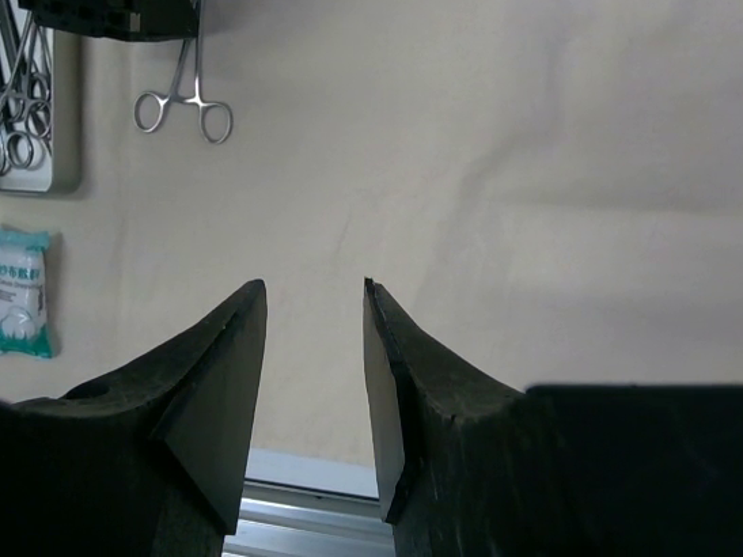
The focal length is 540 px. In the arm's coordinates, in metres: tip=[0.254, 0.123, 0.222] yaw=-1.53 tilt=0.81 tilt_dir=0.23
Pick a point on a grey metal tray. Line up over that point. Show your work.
Grey metal tray: pixel (56, 175)
Spot straight below the gripper: (390, 229)
Offset right in the image ≈ -0.235 m
Offset up in the image ≈ 0.038 m
Image right, in the arm's axes = (cos(yaw), sin(yaw)) = (cos(-1.53), sin(-1.53)) = (0.041, -0.999)
Image up, in the arm's axes = (-sin(yaw), cos(yaw)) = (0.999, 0.041)
Move = offset right · image right + offset up · image up = -0.235 · (0.041, -0.999) + 0.038 · (0.999, 0.041) = (0.028, 0.236) m
Goal = tip + move = (0.254, 0.123) + (0.028, 0.236) = (0.282, 0.359) m
Distance to move = √(0.028² + 0.236²) = 0.238 m
Lined up already (within 0.02 m)? 0.238 ≥ 0.02, so no
